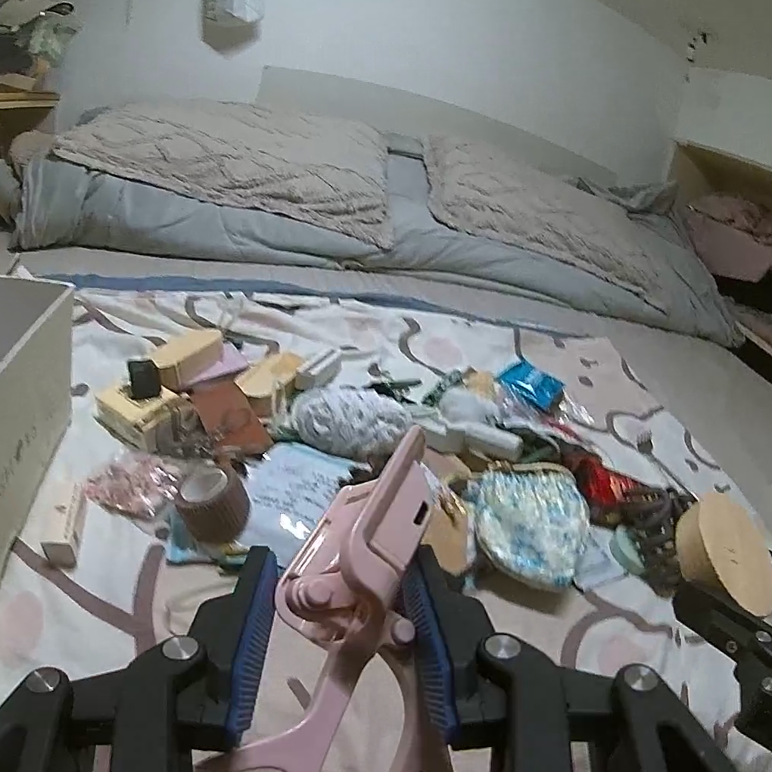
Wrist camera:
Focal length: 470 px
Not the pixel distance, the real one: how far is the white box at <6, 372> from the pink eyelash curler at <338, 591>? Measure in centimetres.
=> 20.7 centimetres
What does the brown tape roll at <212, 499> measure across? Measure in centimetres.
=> 3.9 centimetres
